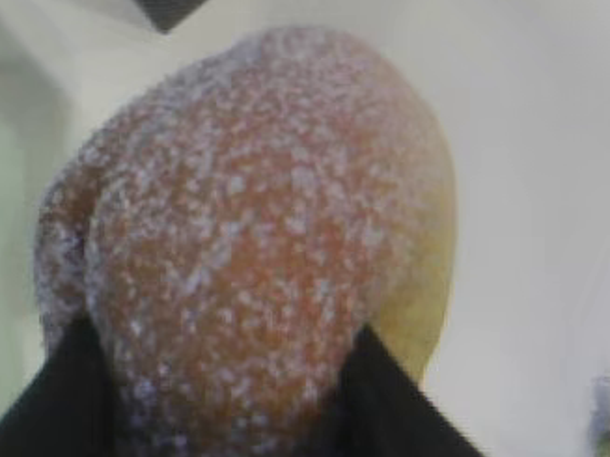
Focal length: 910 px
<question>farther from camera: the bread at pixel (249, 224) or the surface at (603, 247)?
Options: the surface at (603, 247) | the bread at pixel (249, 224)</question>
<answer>the surface at (603, 247)</answer>
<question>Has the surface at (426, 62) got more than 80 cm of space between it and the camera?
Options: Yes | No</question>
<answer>No</answer>
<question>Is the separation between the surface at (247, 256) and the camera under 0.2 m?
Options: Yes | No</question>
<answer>Yes</answer>
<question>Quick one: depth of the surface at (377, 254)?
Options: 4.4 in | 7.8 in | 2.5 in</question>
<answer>4.4 in</answer>
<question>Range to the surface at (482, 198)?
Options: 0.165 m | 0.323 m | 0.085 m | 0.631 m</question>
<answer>0.323 m</answer>
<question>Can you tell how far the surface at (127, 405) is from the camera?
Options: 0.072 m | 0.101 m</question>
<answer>0.101 m</answer>
